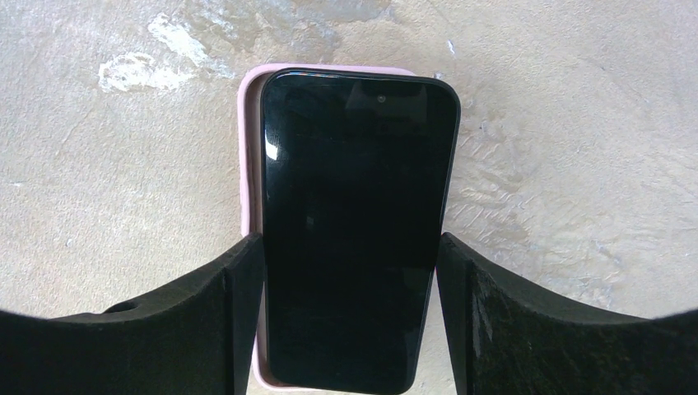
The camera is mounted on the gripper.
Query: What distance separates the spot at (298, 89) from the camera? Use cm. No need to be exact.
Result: Around 12 cm.
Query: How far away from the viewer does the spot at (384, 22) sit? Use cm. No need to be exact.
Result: That's 14 cm.
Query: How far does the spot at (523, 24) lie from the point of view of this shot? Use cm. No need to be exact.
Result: About 15 cm from the camera.
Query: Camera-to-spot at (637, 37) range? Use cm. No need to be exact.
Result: Approximately 16 cm.
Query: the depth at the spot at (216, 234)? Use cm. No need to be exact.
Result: The spot at (216, 234) sits about 16 cm away.
